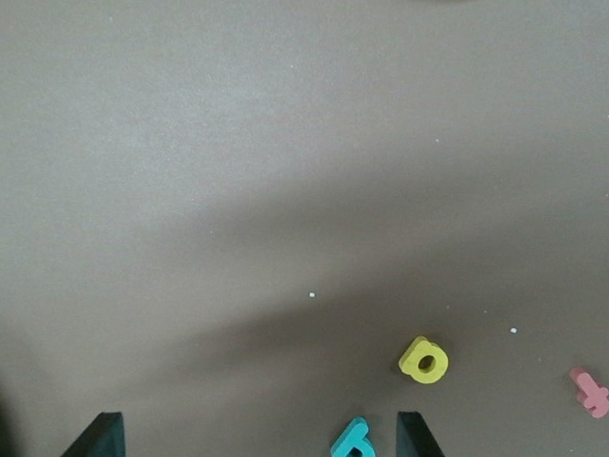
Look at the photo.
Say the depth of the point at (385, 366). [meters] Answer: Seen from the camera, the point at (385, 366) lies at a depth of 0.278m.
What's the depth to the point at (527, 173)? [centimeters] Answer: The point at (527, 173) is at a depth of 26.6cm.
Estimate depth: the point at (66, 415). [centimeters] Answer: Measured from the camera, the point at (66, 415) is 26.8cm away.
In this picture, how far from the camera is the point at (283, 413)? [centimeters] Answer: The z-distance from the camera to the point at (283, 413) is 27.8cm.
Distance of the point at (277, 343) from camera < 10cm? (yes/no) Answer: no
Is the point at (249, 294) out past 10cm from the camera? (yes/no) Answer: yes
